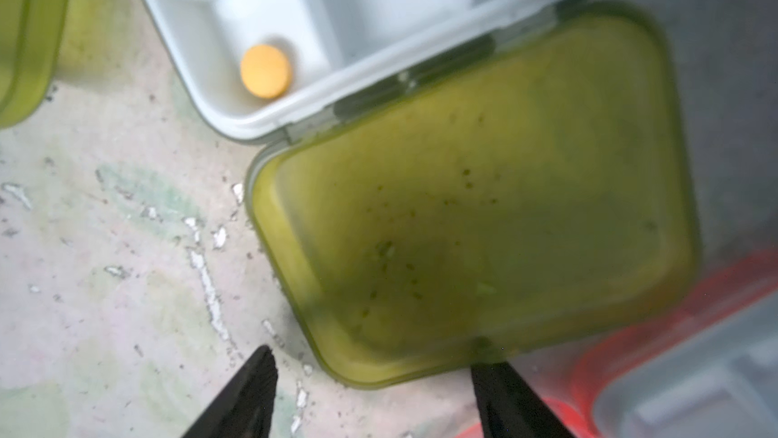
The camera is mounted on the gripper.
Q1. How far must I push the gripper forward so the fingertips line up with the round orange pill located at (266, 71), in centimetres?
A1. 1.6cm

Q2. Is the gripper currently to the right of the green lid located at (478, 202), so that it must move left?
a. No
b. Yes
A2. a. No

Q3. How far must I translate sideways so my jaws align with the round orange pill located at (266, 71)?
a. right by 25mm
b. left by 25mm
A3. b. left by 25mm

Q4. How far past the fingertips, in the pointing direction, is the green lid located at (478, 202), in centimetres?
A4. 0.9cm

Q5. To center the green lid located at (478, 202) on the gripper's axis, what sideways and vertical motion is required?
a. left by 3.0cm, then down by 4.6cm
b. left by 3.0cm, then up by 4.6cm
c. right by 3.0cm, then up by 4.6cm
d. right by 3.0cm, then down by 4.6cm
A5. c. right by 3.0cm, then up by 4.6cm

